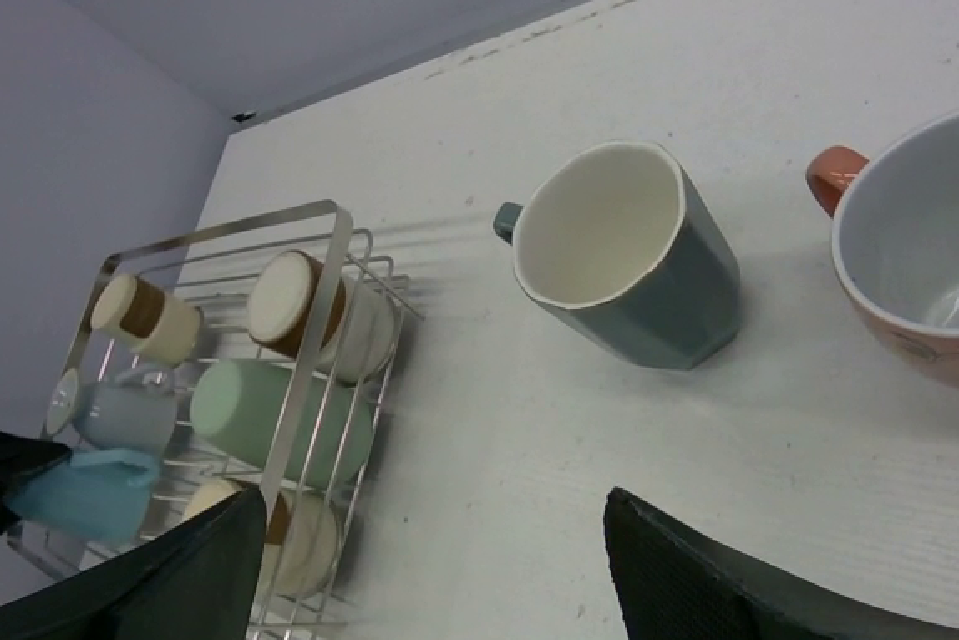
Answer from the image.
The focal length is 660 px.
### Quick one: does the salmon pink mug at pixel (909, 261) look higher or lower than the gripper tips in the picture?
higher

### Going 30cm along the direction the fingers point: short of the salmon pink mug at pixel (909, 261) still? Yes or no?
no

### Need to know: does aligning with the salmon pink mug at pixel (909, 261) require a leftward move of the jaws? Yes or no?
no

